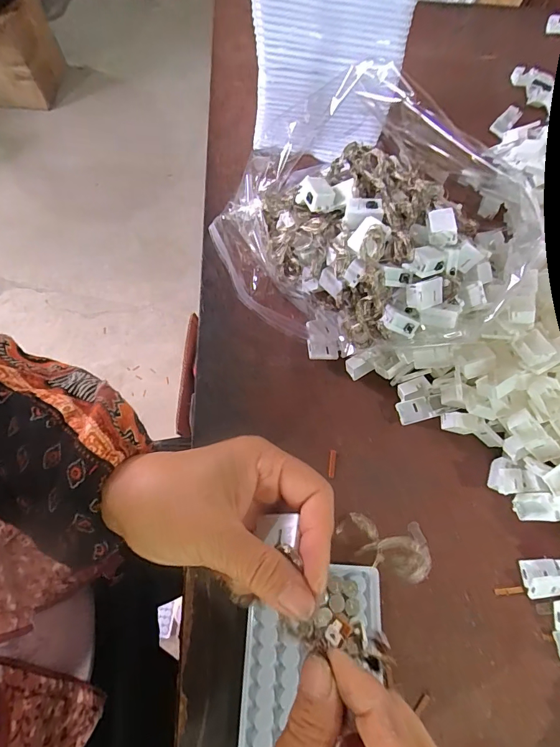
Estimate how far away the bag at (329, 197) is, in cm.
32.3
